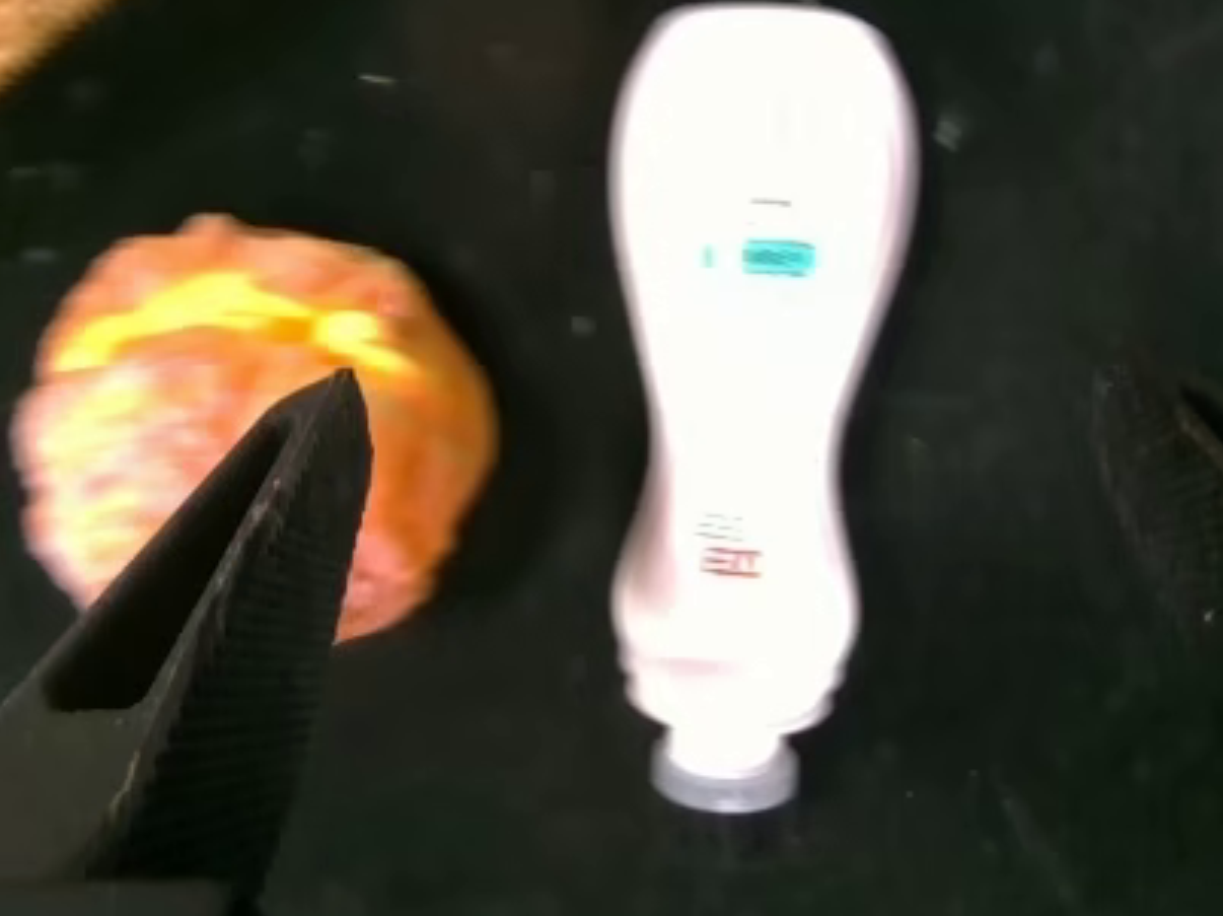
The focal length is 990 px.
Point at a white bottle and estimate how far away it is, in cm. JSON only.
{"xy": [768, 153], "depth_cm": 15.2}
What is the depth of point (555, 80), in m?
0.184
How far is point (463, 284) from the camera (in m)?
0.191
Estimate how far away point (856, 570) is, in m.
0.197
